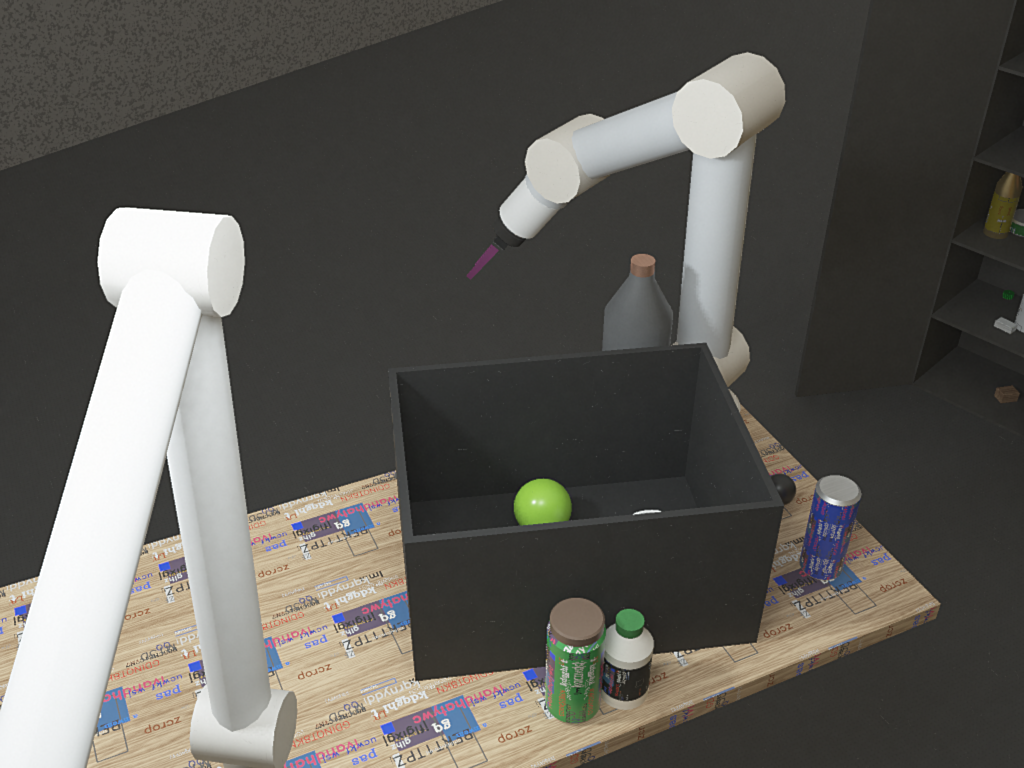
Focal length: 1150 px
Depth of the can located at [829, 527] from the viewer?
About 1.364m.
Depth of the spot at pixel [85, 538] from the viewer?
About 0.689m.
Depth of the bottle located at [627, 661] from the viewer?
About 1.219m.
Depth of the jar located at [575, 660] from the viewer?
About 1.183m.
Depth of the spot at pixel [127, 550] from the viewer?
About 0.701m.
Depth of the spot at pixel [452, 446] from the viewer?
About 1.478m.
